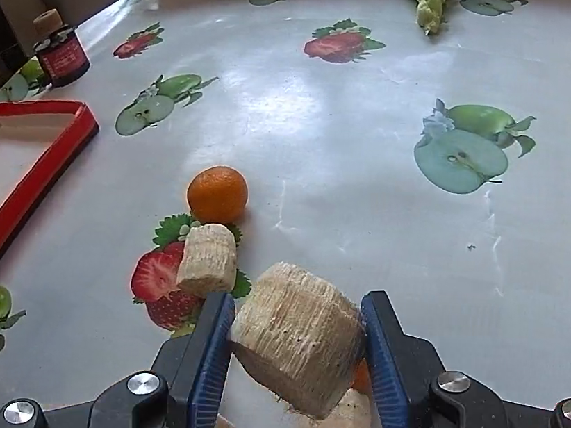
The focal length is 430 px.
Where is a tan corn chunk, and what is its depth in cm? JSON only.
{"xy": [296, 333], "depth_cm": 10.0}
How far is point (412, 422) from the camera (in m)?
0.07
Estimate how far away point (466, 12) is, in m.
0.39
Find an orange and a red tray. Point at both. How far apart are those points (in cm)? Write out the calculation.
Orange: pixel (215, 192), depth: about 23.6 cm
Red tray: pixel (30, 119), depth: about 39.0 cm
Offset in the image plane: about 25.0 cm
Depth offset = 39.0 - 23.6 = 15.4 cm
Distance = sqrt(offset in the image plane^2 + depth offset^2) = sqrt(25.0^2 + 15.4^2) = 29.4 cm
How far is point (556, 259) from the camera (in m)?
0.19
